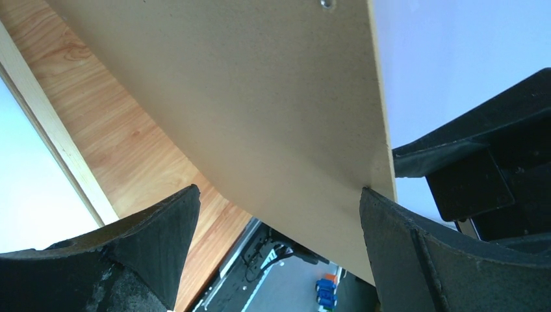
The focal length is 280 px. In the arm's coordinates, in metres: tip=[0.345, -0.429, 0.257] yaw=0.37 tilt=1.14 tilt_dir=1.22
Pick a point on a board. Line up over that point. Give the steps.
Board: at (249, 74)
Spot straight below the gripper: (85, 153)
Error right in the image ≈ -0.015 m, ignoring height (the point only appears right of the landing spot because of the viewpoint)
Error up in the image ≈ 0.059 m
Image right, in the arm's axes = (cos(yaw), sin(yaw)) = (cos(0.37), sin(0.37)) = (0.932, 0.362)
Image up, in the arm's axes = (-sin(yaw), cos(yaw)) = (-0.362, 0.932)
Move = error right × image right + error up × image up = -0.015 × (0.932, 0.362) + 0.059 × (-0.362, 0.932) = (-0.035, 0.050) m
Target = tip + move = (0.345, -0.429) + (-0.035, 0.050) = (0.310, -0.379) m
Length of the move = √((-0.035)² + 0.050²) = 0.061 m
Lined up already (within 0.02 m)? 0.061 ≥ 0.02, so no
